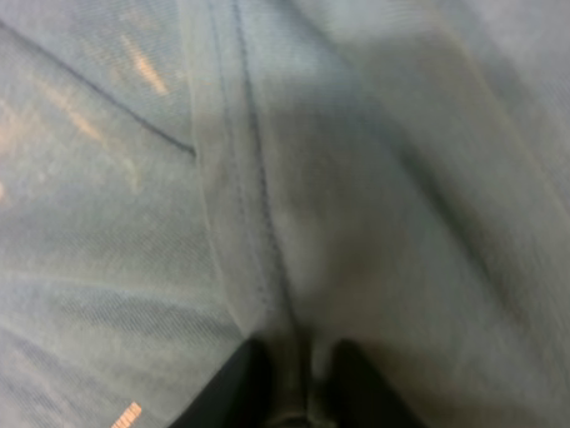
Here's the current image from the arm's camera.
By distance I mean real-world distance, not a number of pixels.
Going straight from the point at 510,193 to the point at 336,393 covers 6.0 cm.
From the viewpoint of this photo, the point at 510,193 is 8.5 cm away.
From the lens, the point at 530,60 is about 8.8 cm away.
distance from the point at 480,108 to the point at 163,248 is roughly 8.2 cm
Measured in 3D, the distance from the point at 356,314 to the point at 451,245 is 2.6 cm.
